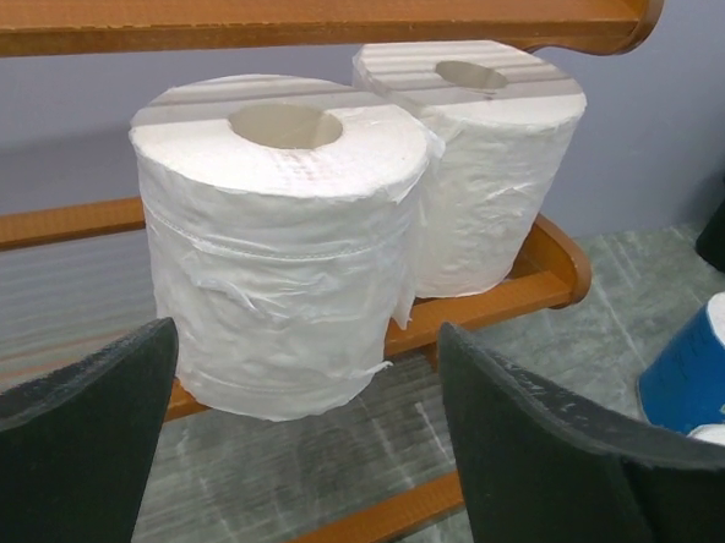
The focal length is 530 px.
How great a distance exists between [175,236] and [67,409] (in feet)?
0.30

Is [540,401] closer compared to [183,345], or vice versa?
[540,401]

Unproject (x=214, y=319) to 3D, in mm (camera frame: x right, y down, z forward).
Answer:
(-51, 17, 180)

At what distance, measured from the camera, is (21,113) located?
32.3cm

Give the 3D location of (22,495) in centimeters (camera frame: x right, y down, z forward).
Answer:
(-4.6, 3.1, 6.8)

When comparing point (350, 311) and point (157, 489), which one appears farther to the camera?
point (157, 489)

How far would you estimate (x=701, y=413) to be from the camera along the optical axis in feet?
1.31

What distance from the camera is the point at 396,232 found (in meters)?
0.18

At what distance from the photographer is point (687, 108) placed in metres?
0.55

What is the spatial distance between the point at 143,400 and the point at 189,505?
25.3cm

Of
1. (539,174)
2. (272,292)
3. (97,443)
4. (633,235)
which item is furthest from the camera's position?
(633,235)

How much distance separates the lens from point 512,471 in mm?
86

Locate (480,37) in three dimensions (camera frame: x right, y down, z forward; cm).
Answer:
(4.6, -9.1, 20.8)

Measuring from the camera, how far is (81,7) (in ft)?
0.46

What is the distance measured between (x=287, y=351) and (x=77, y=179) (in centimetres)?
27.0

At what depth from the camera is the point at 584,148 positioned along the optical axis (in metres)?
0.53

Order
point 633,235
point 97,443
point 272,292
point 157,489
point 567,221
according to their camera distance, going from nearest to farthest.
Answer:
point 97,443 → point 272,292 → point 157,489 → point 567,221 → point 633,235

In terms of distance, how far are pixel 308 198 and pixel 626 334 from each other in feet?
1.53

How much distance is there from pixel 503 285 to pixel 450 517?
0.557ft

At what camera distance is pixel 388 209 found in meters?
0.17

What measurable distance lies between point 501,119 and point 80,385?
19.1cm

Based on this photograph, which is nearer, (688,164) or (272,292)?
(272,292)

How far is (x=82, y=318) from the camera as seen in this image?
419mm
